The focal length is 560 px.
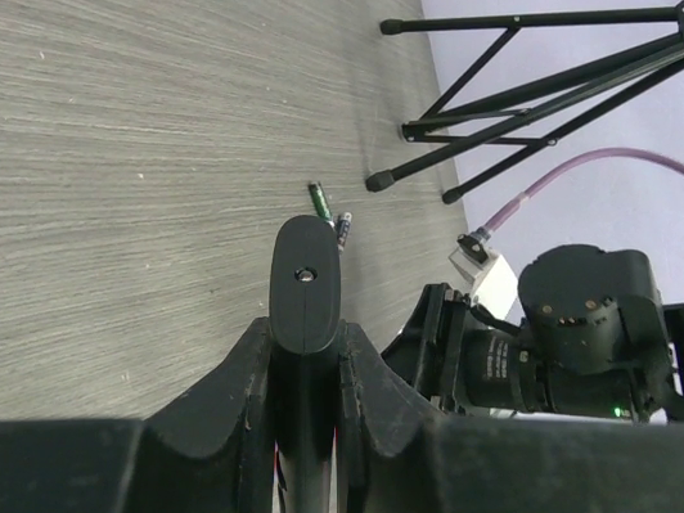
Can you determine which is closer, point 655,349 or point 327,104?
point 655,349

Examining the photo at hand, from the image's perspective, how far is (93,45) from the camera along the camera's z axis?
0.994ft

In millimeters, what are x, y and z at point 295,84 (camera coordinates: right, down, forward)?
(-41, -149, 481)

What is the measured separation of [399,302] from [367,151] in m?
0.160

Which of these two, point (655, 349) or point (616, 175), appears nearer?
point (655, 349)

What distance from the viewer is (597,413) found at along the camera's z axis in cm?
35.3

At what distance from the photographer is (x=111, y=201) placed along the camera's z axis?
295 millimetres

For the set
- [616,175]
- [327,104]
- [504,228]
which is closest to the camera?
[327,104]

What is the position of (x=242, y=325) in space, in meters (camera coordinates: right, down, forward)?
(-0.067, 0.046, 0.368)

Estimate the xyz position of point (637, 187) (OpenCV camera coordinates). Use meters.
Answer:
(0.384, -0.090, 0.743)

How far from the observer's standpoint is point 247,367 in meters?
0.105

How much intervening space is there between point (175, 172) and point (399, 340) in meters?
0.202

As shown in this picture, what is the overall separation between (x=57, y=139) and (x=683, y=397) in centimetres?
37.1

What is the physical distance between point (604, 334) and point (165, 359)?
0.245 meters

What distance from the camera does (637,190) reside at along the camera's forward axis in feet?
2.440

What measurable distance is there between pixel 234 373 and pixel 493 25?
1.950 ft

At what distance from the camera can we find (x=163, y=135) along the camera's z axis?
0.338 m

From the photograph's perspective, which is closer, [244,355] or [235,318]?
[244,355]

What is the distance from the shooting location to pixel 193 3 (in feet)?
1.261

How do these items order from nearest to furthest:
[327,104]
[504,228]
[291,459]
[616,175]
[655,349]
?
[291,459] < [655,349] < [327,104] < [616,175] < [504,228]

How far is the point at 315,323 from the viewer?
10.7cm

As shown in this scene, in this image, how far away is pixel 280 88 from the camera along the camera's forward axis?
1.504ft

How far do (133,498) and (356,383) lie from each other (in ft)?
0.211
